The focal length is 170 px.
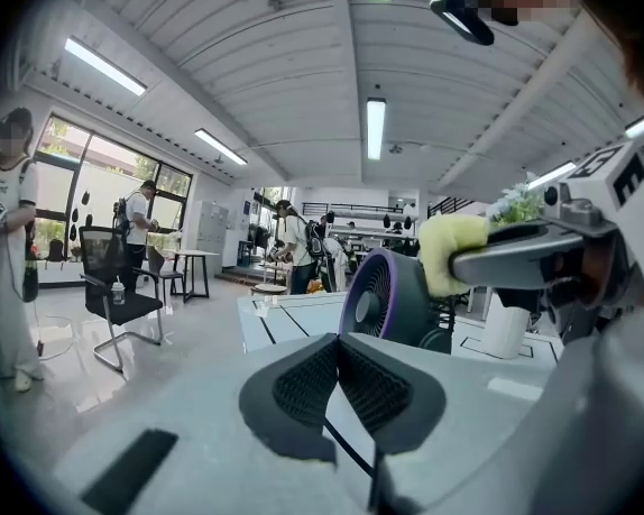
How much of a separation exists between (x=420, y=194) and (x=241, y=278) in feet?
15.826

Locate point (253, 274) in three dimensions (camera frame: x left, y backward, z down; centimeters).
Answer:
(177.5, -422.1, 43.9)

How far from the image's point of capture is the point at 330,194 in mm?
5019

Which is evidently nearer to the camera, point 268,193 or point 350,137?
point 350,137

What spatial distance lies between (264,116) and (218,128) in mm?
974

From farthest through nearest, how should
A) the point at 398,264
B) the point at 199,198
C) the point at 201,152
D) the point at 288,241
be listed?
the point at 199,198 → the point at 201,152 → the point at 288,241 → the point at 398,264

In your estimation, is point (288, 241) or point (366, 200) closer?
point (288, 241)

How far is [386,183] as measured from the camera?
11.963 feet

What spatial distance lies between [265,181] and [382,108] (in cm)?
373.5

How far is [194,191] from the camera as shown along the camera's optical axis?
3380 millimetres

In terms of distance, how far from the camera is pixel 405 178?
351.6 centimetres

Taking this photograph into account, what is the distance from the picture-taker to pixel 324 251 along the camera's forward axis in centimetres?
165.9

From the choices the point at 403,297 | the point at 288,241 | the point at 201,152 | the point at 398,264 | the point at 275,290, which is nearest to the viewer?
the point at 403,297

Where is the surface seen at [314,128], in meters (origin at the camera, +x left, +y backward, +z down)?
(0.149, -2.275, -2.045)

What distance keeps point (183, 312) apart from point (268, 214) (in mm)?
3941

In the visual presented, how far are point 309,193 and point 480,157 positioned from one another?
4480mm

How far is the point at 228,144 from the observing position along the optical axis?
275.9cm

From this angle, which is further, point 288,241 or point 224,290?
point 224,290

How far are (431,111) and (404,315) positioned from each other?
8.912 feet

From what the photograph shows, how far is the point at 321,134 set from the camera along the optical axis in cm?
240.4

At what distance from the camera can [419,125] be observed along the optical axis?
1.794 meters

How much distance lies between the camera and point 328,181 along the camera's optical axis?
3.982 metres

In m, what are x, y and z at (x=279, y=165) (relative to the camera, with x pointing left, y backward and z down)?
(1.029, -3.667, -2.175)
